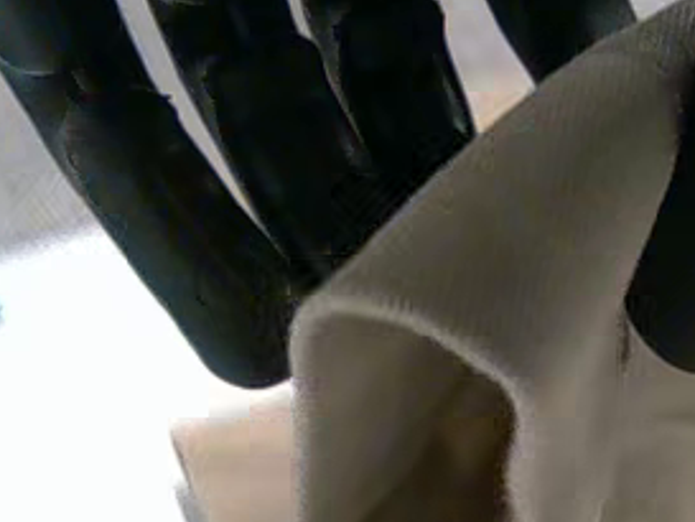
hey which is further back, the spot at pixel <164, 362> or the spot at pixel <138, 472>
spot at pixel <164, 362>
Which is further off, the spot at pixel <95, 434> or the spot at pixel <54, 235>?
spot at pixel <54, 235>
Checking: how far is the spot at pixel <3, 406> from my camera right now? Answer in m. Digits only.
0.404
